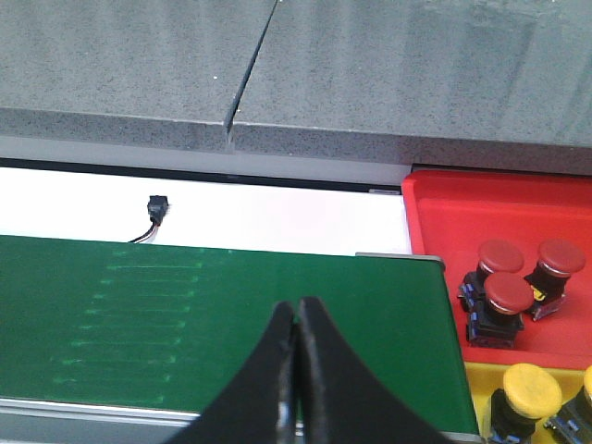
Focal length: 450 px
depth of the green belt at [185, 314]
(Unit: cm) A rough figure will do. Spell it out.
thirty-six centimetres
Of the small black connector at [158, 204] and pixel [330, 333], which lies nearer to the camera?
pixel [330, 333]
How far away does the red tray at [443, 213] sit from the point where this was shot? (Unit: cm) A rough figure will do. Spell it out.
fifty-five centimetres
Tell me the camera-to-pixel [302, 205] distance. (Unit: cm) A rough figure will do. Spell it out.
fifty-six centimetres
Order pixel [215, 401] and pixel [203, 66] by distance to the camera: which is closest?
pixel [215, 401]
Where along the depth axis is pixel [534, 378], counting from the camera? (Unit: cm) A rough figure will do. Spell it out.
thirty-two centimetres
